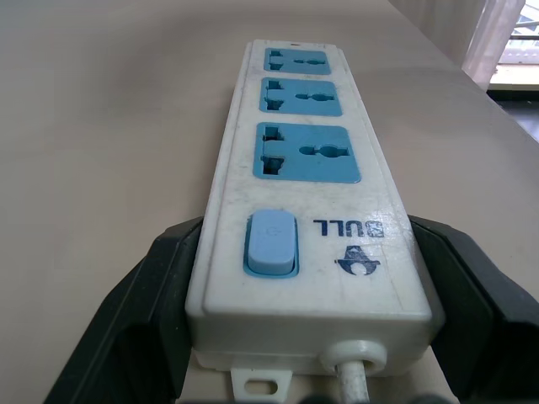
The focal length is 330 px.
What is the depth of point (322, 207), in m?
0.091
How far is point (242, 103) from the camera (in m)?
0.135
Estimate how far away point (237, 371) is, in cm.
8.1
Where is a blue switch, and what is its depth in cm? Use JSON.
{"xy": [271, 242], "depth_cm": 7.7}
